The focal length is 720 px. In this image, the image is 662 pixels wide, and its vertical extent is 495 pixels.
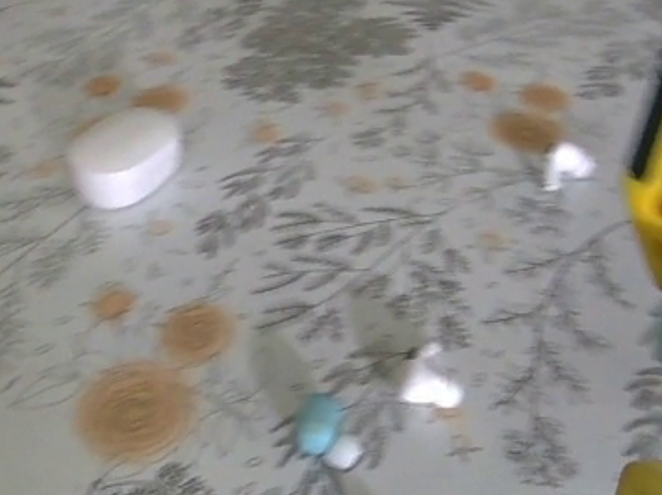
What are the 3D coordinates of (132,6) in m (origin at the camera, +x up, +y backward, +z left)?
(0.169, -0.490, 0.139)

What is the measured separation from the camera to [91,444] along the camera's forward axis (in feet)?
0.787

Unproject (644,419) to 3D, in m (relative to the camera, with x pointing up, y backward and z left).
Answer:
(-0.061, -0.271, -0.110)

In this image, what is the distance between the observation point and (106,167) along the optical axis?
0.314 meters

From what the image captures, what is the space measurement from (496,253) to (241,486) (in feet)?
0.517

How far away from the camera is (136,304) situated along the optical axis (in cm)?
28.9

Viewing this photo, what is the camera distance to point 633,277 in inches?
12.80

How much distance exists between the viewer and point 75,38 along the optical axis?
0.451m

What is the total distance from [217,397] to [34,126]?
0.205 meters

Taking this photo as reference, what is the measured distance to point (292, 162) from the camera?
1.205ft

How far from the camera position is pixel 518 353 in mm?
288

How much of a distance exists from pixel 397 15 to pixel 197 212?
24.3 centimetres

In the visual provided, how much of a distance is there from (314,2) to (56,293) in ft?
1.010

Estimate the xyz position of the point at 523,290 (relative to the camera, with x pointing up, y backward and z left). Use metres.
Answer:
(-0.018, -0.314, -0.079)

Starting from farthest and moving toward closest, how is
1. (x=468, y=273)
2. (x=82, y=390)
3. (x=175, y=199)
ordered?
(x=175, y=199)
(x=468, y=273)
(x=82, y=390)

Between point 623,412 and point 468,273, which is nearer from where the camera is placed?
point 623,412

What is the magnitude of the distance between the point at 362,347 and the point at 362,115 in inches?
6.49

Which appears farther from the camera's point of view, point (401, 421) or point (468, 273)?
point (468, 273)

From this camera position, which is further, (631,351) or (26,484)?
(631,351)

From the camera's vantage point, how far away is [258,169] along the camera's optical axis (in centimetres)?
36.1

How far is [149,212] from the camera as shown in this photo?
13.01 inches

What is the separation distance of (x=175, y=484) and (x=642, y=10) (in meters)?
0.467

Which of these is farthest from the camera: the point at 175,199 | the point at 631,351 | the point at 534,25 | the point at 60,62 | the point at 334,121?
the point at 534,25
